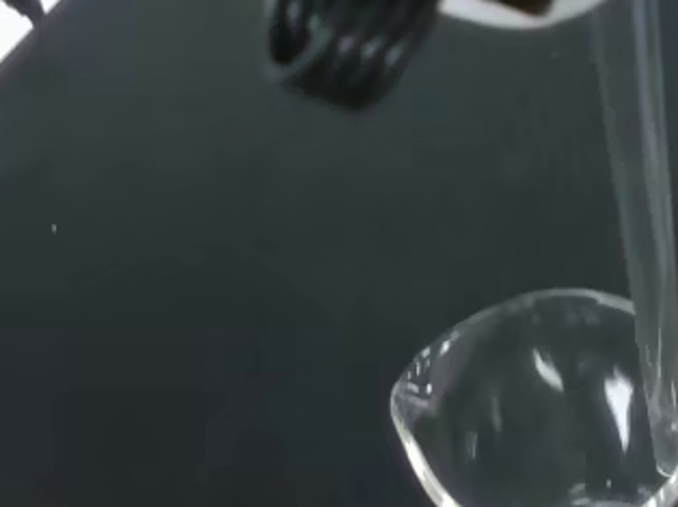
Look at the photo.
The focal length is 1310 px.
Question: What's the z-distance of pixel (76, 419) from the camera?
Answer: It's 474 millimetres away.

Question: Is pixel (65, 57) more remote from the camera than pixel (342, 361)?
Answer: Yep

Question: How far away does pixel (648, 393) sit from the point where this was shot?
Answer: I'd say 319 millimetres.

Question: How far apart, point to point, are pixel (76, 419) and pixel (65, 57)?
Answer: 208 millimetres

